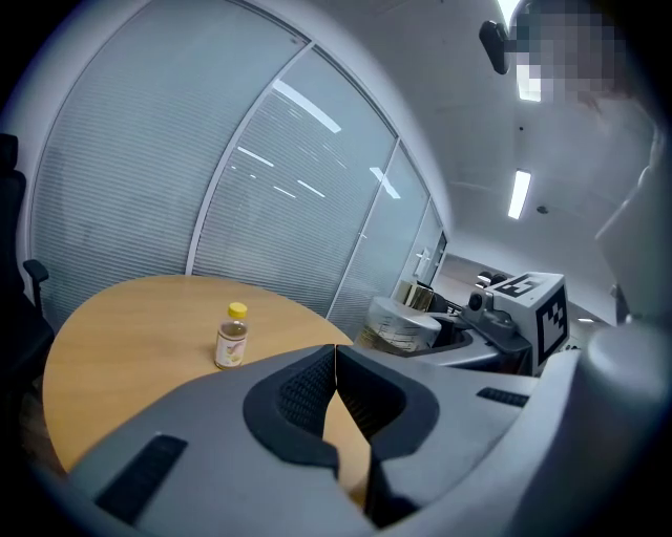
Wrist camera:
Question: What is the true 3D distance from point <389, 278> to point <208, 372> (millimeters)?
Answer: Looks like 1929 mm.

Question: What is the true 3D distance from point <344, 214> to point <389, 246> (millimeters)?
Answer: Looks like 763 mm.

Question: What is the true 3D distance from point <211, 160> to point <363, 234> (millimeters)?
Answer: Looks like 1180 mm.

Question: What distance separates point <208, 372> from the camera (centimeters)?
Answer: It's 27 cm away.

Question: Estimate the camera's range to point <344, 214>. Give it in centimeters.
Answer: It's 115 cm away.

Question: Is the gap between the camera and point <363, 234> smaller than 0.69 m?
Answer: no

